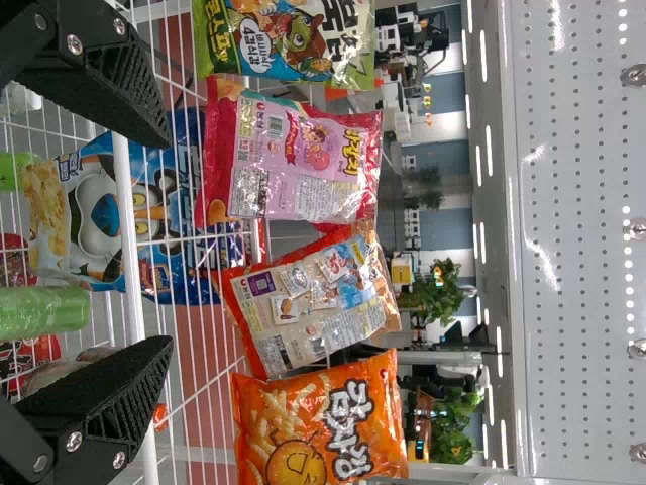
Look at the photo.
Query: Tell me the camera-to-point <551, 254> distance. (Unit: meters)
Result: The depth is 0.484 meters.
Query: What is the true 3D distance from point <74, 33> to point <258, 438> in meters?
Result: Roughly 0.482 meters.
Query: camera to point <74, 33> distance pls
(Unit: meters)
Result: Estimated at 0.100 meters.
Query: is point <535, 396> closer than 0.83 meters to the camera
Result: Yes
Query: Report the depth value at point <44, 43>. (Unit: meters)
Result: 0.091 meters or so.
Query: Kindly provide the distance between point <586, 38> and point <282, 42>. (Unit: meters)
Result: They're about 0.352 meters apart.
